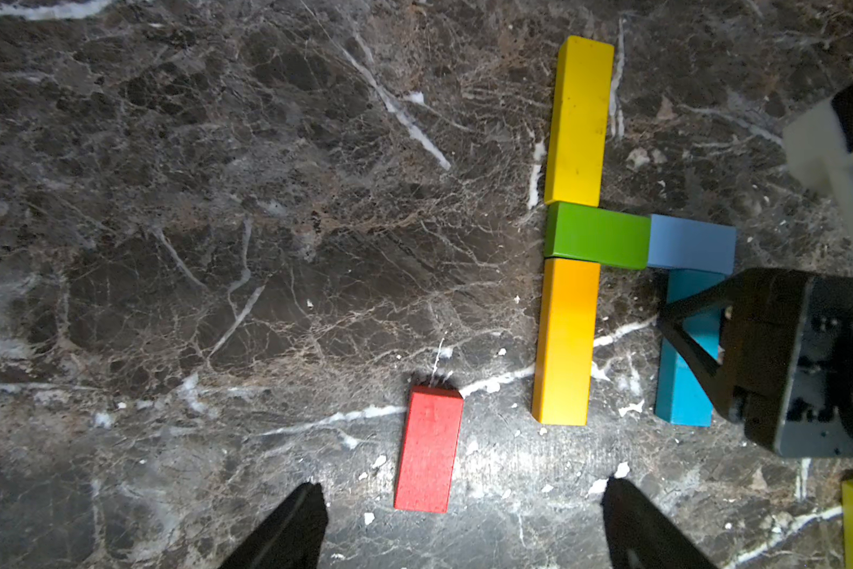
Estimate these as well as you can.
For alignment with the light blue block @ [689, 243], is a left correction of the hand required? No.
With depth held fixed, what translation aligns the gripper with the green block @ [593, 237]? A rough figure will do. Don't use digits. Right seventy-nine millimetres; up eighteen millimetres.
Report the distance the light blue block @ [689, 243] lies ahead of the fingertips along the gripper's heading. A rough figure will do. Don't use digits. One hundred forty-nine millimetres.
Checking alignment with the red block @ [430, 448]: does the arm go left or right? Left.
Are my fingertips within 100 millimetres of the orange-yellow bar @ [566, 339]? No.
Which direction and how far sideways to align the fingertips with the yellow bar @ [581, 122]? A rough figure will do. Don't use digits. Right seventy-two millimetres.
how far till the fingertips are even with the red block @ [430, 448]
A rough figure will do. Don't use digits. Seventy-nine millimetres.
